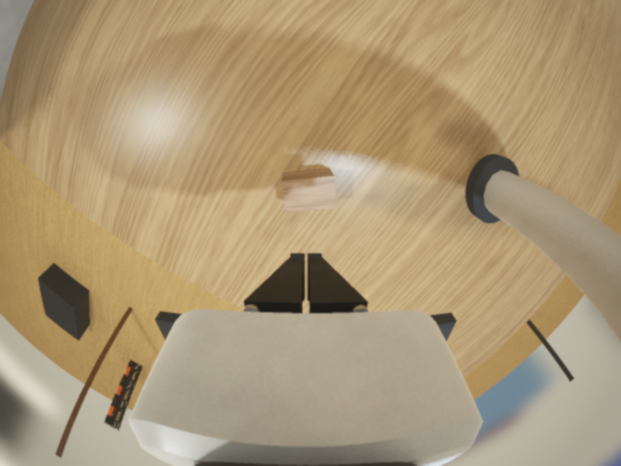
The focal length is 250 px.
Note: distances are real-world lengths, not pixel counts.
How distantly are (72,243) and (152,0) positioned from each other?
1.855 meters

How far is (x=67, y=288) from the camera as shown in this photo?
47.44 inches

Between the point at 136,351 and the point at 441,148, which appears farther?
the point at 136,351

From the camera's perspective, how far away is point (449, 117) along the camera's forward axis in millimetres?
224

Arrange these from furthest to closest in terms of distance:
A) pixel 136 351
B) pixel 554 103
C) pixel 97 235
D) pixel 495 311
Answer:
pixel 136 351 → pixel 97 235 → pixel 495 311 → pixel 554 103

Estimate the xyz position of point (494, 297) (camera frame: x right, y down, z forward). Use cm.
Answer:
(34.1, 12.0, 36.3)

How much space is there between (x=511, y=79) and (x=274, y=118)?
0.302m

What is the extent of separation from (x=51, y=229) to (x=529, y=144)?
236.7 cm

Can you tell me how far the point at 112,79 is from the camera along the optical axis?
0.573 feet

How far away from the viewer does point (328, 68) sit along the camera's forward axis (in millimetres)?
199

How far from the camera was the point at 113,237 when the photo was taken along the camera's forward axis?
1.186m

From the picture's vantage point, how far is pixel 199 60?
0.605 feet

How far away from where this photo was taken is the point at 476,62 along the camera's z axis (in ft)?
0.630

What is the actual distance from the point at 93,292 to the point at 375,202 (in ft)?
7.004

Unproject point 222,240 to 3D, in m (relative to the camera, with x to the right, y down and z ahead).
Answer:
(-0.101, 0.008, 0.274)

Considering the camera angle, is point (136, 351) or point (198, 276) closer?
point (198, 276)

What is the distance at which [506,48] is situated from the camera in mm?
178
